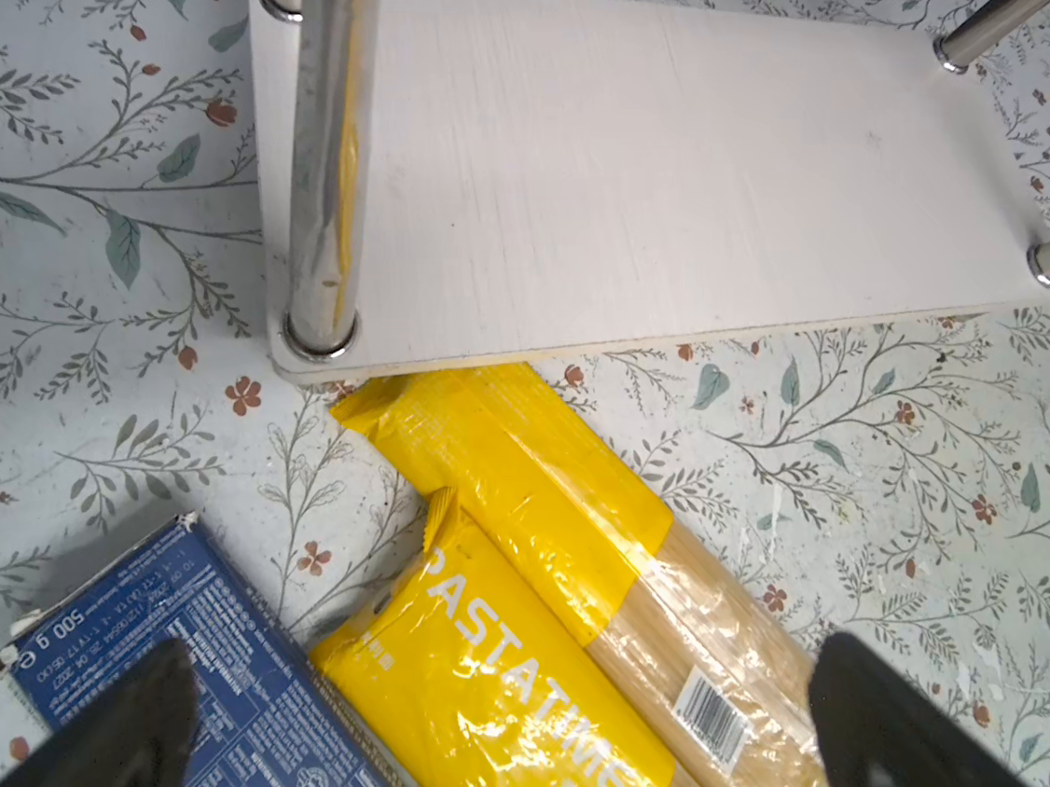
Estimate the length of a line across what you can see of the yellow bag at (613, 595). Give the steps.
Actual size ≈ 7.3 cm
Endpoints: (572, 636), (683, 527)
Apparent size = √((683 - 572)² + (636 - 527)²) = 156 px
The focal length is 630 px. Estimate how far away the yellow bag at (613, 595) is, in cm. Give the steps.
Depth = focal length · actual size / apparent size = 630 · 7.3 / 156 = 29.5 cm
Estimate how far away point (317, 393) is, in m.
0.314
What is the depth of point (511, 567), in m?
0.291
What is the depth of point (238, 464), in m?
0.292
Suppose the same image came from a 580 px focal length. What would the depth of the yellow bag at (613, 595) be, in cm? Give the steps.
Depth = focal length · actual size / apparent size = 580 · 7.3 / 156 = 27.1 cm
